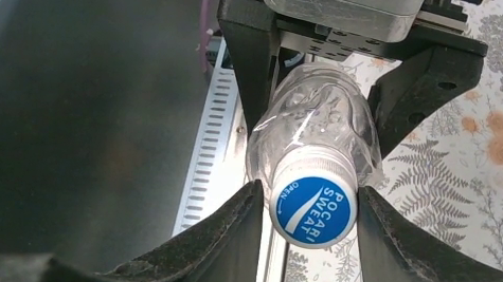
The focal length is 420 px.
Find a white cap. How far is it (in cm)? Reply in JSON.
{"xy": [312, 202], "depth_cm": 13.5}
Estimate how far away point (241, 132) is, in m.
0.527
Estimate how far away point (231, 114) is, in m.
0.538
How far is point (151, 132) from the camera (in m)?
0.525
